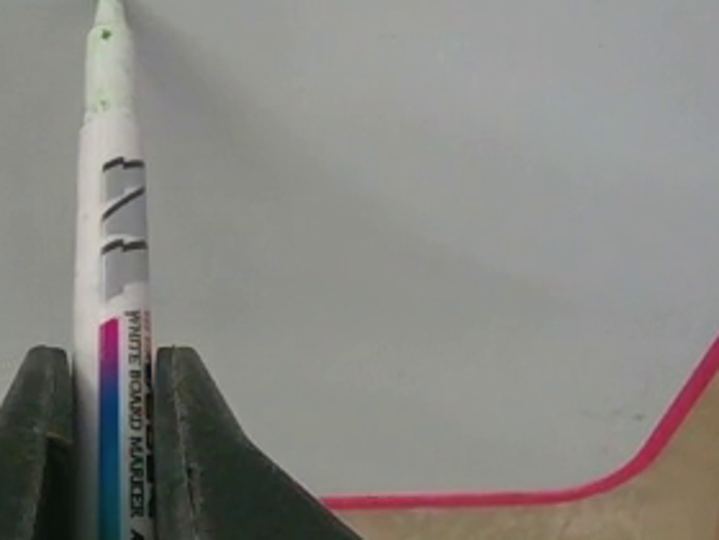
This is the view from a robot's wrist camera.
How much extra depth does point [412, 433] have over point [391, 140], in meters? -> ~0.077 m
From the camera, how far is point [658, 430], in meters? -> ~0.318 m
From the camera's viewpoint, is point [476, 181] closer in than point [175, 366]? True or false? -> False
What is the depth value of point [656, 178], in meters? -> ~0.243 m
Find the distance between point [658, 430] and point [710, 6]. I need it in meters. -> ~0.139 m
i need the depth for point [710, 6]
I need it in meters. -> ~0.212 m
